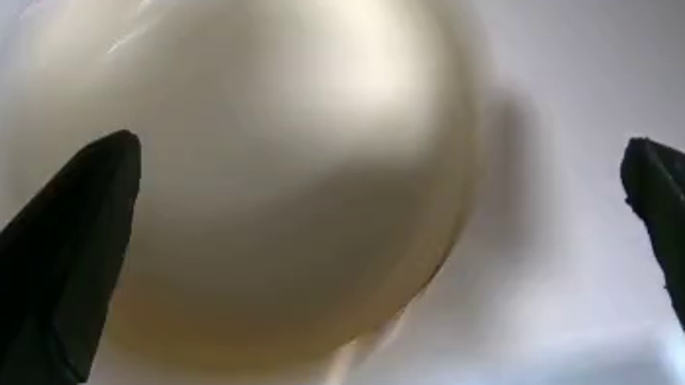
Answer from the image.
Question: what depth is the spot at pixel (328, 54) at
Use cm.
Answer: 19.9

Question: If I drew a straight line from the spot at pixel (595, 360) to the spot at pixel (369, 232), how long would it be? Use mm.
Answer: 70

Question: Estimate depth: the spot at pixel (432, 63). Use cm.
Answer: 19.7

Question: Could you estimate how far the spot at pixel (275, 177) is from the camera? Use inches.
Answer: 7.8

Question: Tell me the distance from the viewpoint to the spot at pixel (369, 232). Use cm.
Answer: 19.1

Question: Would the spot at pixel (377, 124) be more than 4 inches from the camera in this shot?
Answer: Yep.

